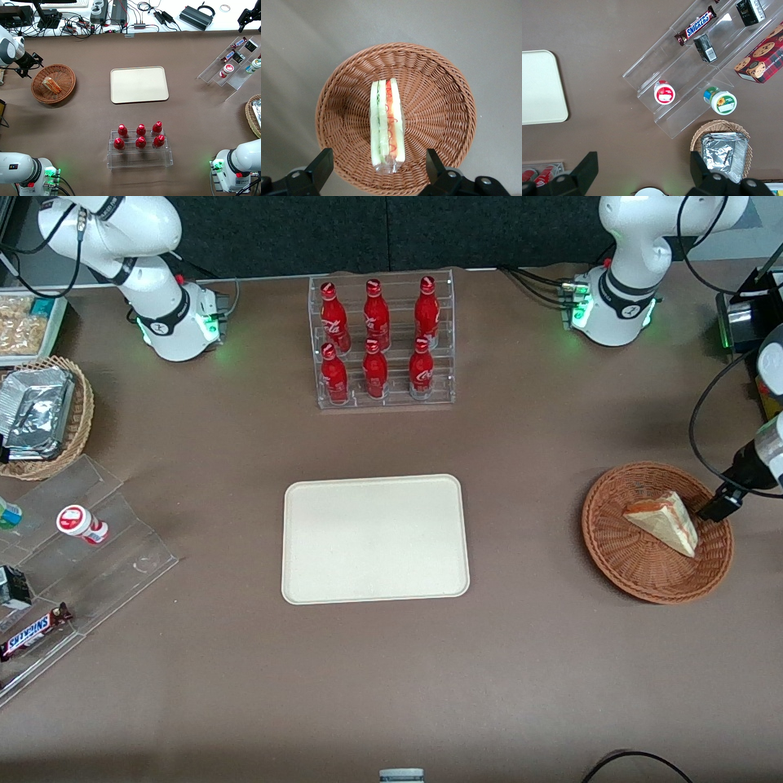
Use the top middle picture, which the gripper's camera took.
Operator: In the tool frame, what's the up/down move from the current aim to the basket at (440,101)? Roughly is fine. Write numbers in words.
Robot: up two centimetres
Operator: By how much should the gripper move forward to bring its tips level with the basket at (440,101)? Roughly is fine. Write numbers in words.
Robot: seventeen centimetres
Operator: Current distance from fingertips to the sandwich at (387,127)? Roughly is fine. Write numbers in words.
Robot: eight centimetres
Operator: In which direction and by how much should the end effector translate sideways to align with the basket at (440,101)? Roughly is fine. Write numbers in words.
Robot: right eleven centimetres
